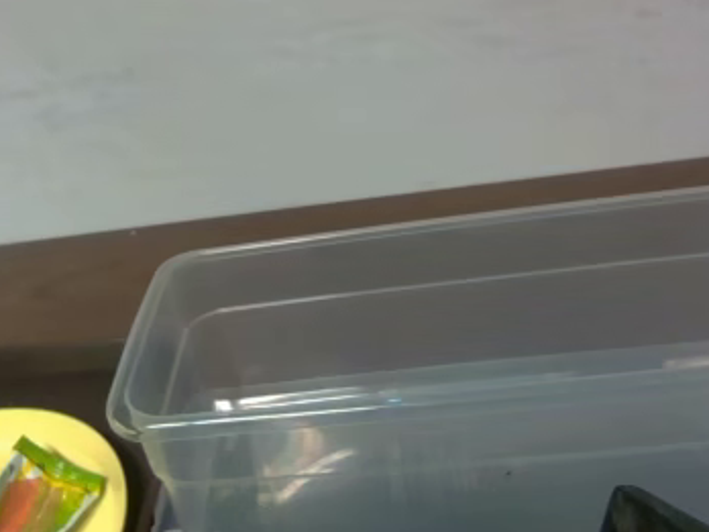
> What is the distance between point <33, 221> and point <284, 104>, measured point to point (cm)? A rough figure will do. Answer in JSON.
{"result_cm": 27}
> What is the distance between point <443, 11> and point <483, 355>, measured point to point (cm)? A rough figure will do. Answer in JSON.
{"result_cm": 32}
> What is the distance between point <39, 117> and point <290, 107>, measured point to point (cm)? A rough figure will do. Answer in JSON.
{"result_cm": 22}
> How far back from the lens is point <33, 221> (cm)? A rough figure will do. Answer in JSON.
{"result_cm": 60}
> Tell me the distance between the camera and point <284, 104>. (Unit: cm) A rough figure will do. Answer in JSON.
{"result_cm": 58}
